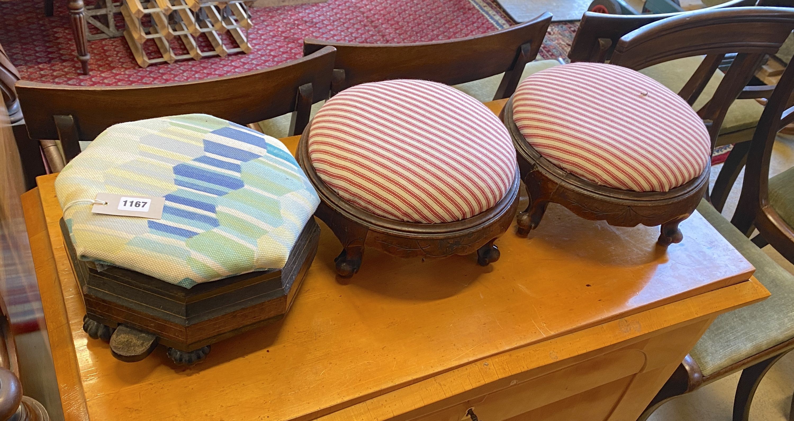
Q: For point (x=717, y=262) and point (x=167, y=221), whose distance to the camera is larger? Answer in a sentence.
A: Point (x=717, y=262), it's more distant.
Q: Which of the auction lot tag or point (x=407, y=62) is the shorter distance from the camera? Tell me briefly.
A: the auction lot tag
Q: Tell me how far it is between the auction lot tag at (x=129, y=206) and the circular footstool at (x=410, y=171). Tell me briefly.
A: Approximately 34.1 centimetres.
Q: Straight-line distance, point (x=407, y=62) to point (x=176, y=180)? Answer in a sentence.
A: They're about 55.7 centimetres apart.
